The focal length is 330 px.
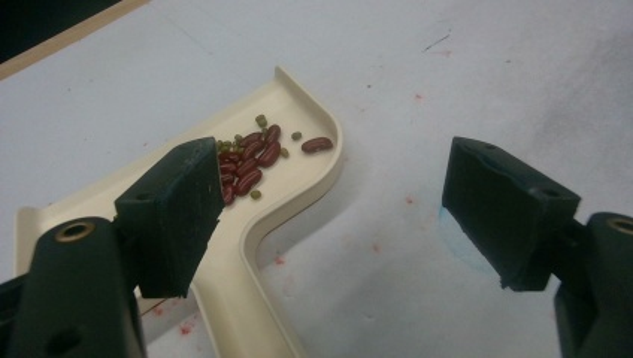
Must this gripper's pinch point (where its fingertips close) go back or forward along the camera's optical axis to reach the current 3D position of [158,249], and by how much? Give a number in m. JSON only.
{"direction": "back", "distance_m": 0.034}

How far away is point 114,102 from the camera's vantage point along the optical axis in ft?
0.83

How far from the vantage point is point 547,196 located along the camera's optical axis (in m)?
0.07

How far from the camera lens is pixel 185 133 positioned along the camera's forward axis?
0.712ft

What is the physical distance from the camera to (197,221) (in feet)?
0.30

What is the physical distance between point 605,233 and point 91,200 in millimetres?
241

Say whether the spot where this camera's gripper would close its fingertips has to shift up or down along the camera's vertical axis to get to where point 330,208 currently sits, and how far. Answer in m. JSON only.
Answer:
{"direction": "down", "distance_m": 0.019}

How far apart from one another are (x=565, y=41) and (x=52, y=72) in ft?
1.35

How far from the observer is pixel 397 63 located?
0.22 metres

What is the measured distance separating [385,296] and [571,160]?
0.11m

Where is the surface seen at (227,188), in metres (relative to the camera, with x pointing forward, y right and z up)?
(0.179, -0.049, -0.005)

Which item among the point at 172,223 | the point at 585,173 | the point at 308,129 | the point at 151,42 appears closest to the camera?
the point at 172,223

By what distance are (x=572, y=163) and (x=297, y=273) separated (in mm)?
141

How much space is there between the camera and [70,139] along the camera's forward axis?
9.41 inches

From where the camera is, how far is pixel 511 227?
0.08 meters

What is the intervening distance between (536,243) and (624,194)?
107 mm

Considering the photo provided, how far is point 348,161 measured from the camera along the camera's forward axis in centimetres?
18.0

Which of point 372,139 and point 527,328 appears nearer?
point 527,328

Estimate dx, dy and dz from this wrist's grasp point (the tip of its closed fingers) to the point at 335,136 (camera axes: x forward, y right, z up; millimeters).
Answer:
(77, 6, 20)

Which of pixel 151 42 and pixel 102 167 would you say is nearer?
pixel 102 167

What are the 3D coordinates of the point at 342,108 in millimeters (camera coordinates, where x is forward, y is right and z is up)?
(203, 16, 45)

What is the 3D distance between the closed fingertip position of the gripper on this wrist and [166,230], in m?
0.05

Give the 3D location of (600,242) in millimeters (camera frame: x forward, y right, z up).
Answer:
(64, 57, -13)

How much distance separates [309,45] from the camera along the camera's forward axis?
24.6 centimetres

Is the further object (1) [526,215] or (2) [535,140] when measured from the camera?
(2) [535,140]

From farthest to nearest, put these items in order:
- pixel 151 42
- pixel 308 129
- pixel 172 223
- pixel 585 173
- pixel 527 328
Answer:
pixel 151 42
pixel 308 129
pixel 585 173
pixel 527 328
pixel 172 223

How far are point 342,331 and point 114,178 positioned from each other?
169mm
